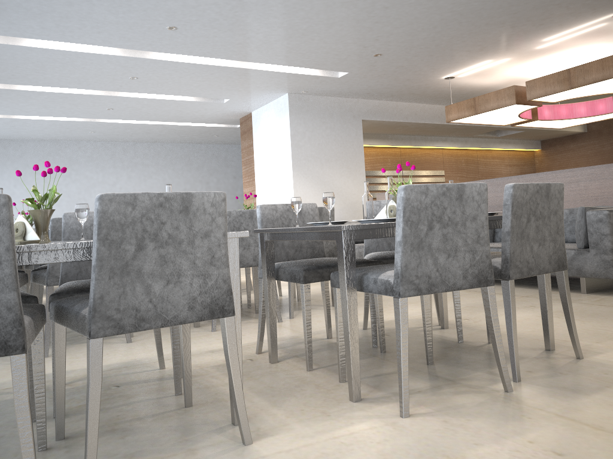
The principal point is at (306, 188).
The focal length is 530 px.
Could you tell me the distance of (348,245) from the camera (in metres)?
1.92

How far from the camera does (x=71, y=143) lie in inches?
404

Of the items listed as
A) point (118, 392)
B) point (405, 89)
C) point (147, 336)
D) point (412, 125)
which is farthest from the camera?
point (412, 125)

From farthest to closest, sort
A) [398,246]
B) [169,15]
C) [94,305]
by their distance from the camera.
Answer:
[169,15]
[398,246]
[94,305]

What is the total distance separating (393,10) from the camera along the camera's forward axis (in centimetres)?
473

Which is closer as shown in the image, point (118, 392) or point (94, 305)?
point (94, 305)

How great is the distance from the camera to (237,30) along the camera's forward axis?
16.4ft

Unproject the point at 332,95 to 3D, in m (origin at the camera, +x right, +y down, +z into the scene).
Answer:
(0.38, -1.36, 7.82)

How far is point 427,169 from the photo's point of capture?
34.0 feet

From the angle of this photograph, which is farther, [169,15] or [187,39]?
[187,39]

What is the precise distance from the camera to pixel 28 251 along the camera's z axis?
1452 millimetres

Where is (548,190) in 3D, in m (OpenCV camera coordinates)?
(1.01, 0.01, 2.21)

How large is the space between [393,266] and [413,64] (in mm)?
4872

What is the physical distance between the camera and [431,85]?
755 cm

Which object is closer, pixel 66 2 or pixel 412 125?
pixel 66 2

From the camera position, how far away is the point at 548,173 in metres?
5.07

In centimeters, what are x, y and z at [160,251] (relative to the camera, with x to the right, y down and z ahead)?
(-41, 18, 148)

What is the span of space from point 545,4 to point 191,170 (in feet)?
26.8

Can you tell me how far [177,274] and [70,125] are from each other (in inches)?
326

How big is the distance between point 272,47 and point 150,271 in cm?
441

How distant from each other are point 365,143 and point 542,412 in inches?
311

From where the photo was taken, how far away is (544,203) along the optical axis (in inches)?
86.6

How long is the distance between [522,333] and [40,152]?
377 inches
